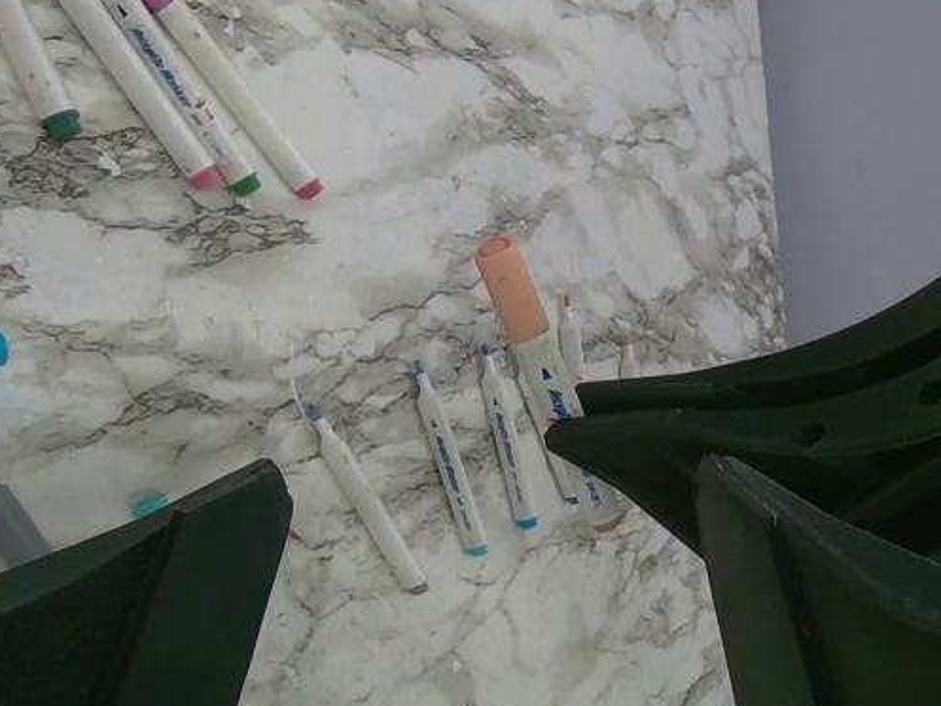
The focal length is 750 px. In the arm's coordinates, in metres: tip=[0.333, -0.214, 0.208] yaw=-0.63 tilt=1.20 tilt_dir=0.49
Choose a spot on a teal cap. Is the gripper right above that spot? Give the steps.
Teal cap: pixel (61, 125)
Where the gripper would land: (115, 476)
Offset right in the image ≈ -0.029 m
Offset up in the image ≈ 0.123 m
Image right, in the arm's axes = (cos(yaw), sin(yaw)) = (cos(-0.63), sin(-0.63)) = (0.808, -0.589)
Image up, in the arm's axes = (-sin(yaw), cos(yaw)) = (0.589, 0.808)
Move = offset right * image right + offset up * image up = -0.029 * (0.808, -0.589) + 0.123 * (0.589, 0.808) = (0.049, 0.116) m
New position = tip + move = (0.333, -0.214) + (0.049, 0.116) = (0.382, -0.098) m
Distance to move = sqrt(0.049^2 + 0.116^2) = 0.126 m
Lined up (within 0.02 m)? 0.126 >= 0.02, so no
